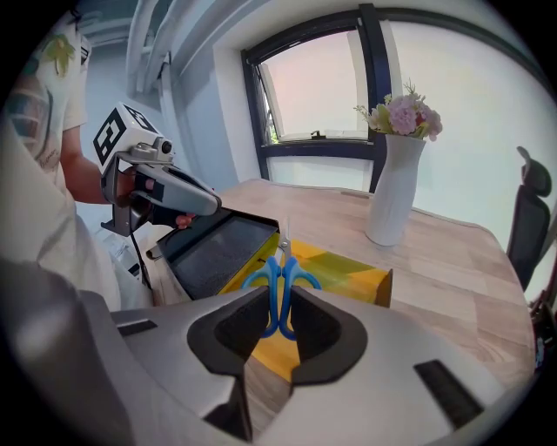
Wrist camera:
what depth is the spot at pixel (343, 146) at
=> 701 mm.
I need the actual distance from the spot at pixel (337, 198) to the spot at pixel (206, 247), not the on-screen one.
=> 478 mm.
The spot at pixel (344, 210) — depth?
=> 420 mm.
